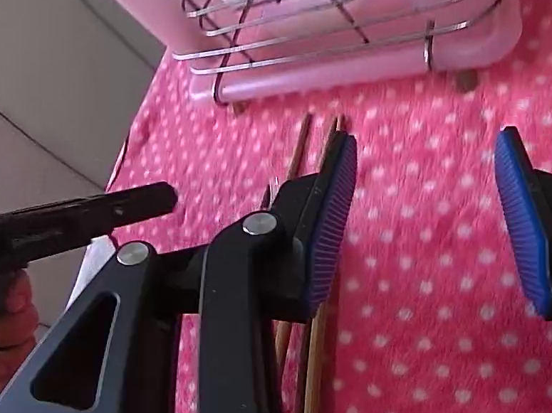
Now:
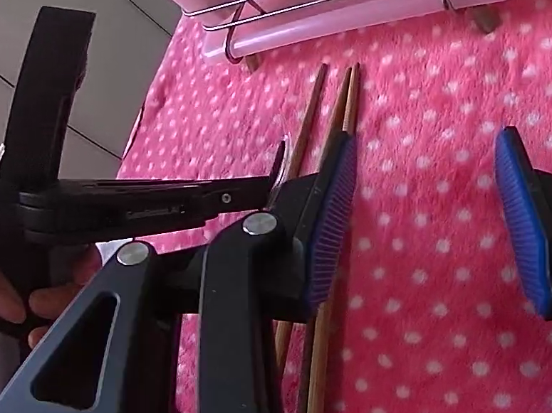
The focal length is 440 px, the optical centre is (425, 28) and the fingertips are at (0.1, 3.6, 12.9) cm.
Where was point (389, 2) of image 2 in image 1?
[375, 61]
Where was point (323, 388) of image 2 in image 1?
[317, 411]
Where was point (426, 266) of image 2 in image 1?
[411, 305]
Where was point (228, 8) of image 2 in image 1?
[218, 56]
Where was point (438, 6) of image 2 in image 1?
[422, 67]
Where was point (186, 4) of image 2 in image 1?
[174, 47]
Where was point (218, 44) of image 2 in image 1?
[205, 87]
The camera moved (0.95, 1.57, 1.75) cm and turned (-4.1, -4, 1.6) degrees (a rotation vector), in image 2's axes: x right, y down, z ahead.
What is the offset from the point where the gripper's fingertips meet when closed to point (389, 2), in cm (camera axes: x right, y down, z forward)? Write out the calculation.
Same point in image 1: (375, 61)
Lens distortion: small
Without the rotation = (375, 61) rotated by (4.1, 4, -1.6) degrees = (407, 30)
Shift in y = 30 - 2 = 28 px
Pixels from centre = 30 - 28 = 2 px
Depth = (focal length * move down - pixels from centre * move ahead) / shift = (440 * 1.57 - 2 * 1.75) / 28 = (690.8 - 3.5) / 28 = 687.3 / 28 = 24.5 cm
Right of the camera = (x - centre x) * depth / focal length = (389 - 425) * 24.5 / 440 = -2.0 cm
Down from the camera = (y - centre y) * depth / focal length = (2 - 28) * 24.5 / 440 = -1.4 cm
From the fingertips = (right, down, depth) - fingertips = (-2.0, -1.4, 24.5) - (0.1, 3.6, 12.9) = (-2.1, -5.0, 11.6) cm
Would the fingertips close on that exact spot? no
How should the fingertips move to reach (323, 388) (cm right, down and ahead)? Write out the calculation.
Same point in image 1: (317, 411)
Lens distortion: too large to triangulate
Estimated depth: about 14.7 cm
Right of the camera: about -4.7 cm
Down from the camera: about 16.6 cm
From the fingertips = (right, down, depth) - fingertips = (-4.7, 16.6, 14.7) - (0.1, 3.6, 12.9) = (-4.8, 13.0, 1.8) cm
Would the fingertips close on that exact spot? no
